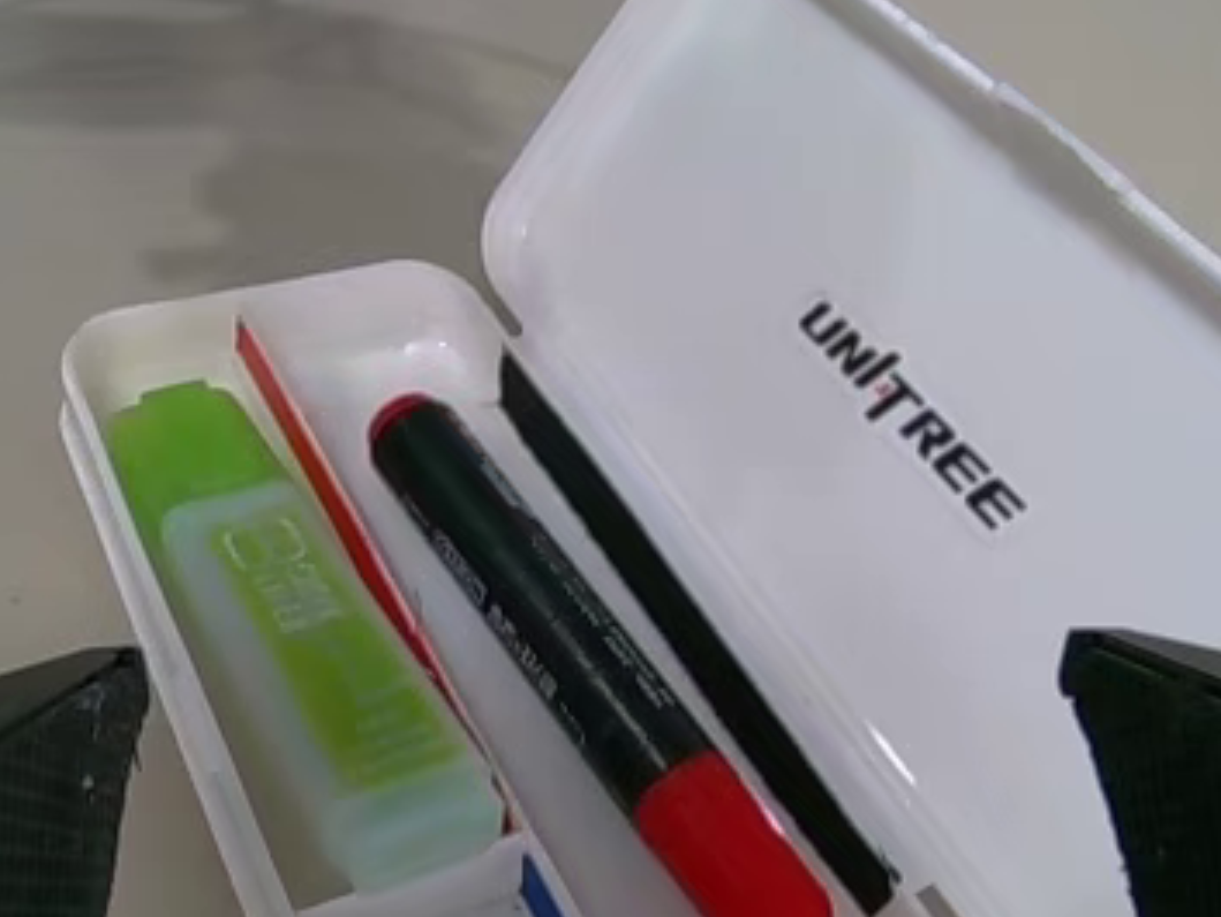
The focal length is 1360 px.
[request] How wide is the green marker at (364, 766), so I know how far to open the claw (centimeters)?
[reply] My estimate is 2.9 centimeters.
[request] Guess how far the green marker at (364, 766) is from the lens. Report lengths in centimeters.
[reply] Its depth is about 20.2 centimeters.
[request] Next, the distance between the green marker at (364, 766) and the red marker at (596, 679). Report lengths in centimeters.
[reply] Looks like 4.5 centimeters.
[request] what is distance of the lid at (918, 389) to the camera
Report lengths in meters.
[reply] I'd say 0.220 meters.
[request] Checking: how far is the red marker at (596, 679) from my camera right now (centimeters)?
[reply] Depth: 22.7 centimeters.
